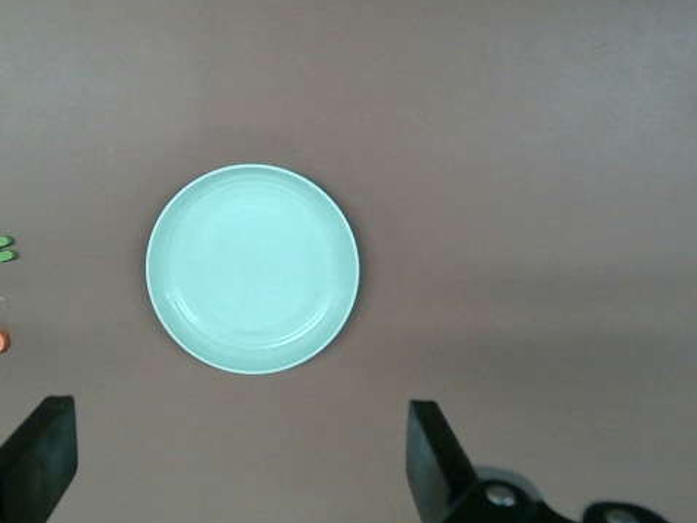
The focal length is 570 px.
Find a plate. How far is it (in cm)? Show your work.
Location: (252, 249)
Edge pixels: (146, 269), (357, 269)
Span in pixels = 357 - 146 = 211 px
True span ~ 19.8 cm
Depth = focal length * true span / span in pixels = 570 * 19.8 / 211 = 53.5 cm
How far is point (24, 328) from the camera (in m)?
0.565
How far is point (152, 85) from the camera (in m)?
0.535
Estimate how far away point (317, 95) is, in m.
0.530
